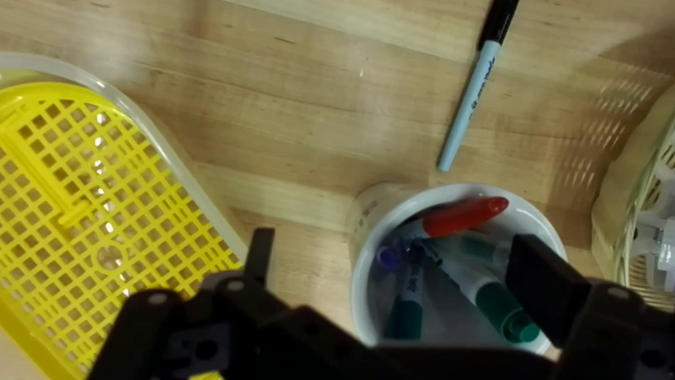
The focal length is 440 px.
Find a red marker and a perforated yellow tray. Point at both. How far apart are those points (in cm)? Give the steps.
Red marker: pixel (465, 216), depth ≈ 16.8 cm
Perforated yellow tray: pixel (71, 238), depth ≈ 29.1 cm
Offset in the image plane ≈ 22.1 cm
Depth offset = 29.1 − 16.8 = 12.3 cm
Straight-line distance = √(offset in the image plane² + depth offset²) = √(22.1² + 12.3²) = 25.3 cm
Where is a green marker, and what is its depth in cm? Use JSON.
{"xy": [499, 307], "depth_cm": 18.0}
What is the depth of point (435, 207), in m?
0.182
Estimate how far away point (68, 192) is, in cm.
28.3
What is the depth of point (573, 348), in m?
0.087
